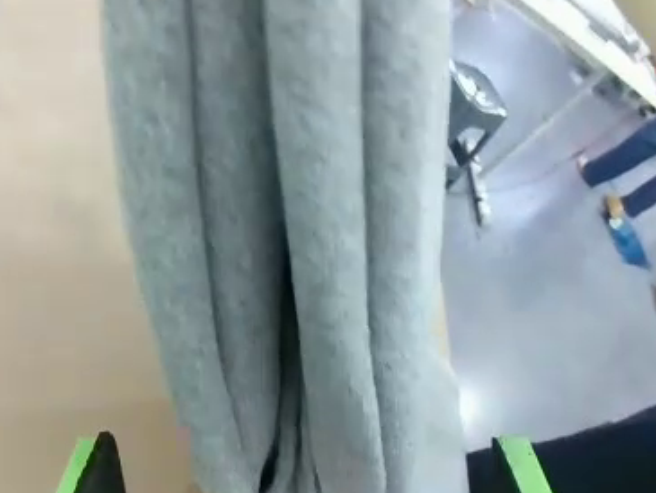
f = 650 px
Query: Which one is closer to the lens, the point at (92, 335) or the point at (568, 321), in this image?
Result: The point at (92, 335).
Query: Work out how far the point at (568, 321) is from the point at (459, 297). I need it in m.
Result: ~0.64m.
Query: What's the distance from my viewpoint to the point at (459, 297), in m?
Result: ~2.20m.
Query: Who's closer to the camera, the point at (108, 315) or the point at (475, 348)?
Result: The point at (108, 315).
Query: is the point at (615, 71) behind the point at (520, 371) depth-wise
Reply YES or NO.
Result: NO.
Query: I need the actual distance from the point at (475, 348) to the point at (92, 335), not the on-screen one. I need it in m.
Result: ~1.78m.
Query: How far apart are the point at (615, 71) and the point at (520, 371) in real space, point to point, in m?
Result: ~1.06m.
